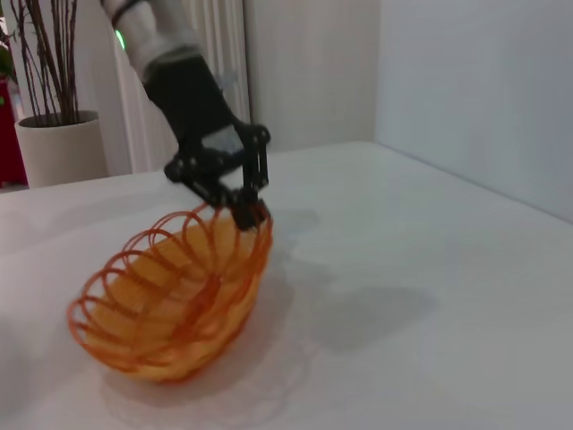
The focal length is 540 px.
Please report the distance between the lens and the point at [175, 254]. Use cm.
44 cm
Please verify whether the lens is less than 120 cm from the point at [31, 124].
nope
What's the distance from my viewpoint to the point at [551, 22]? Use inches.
23 in
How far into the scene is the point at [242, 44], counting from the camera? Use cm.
182 cm
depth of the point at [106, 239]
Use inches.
23 in
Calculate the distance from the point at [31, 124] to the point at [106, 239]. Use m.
1.73 m
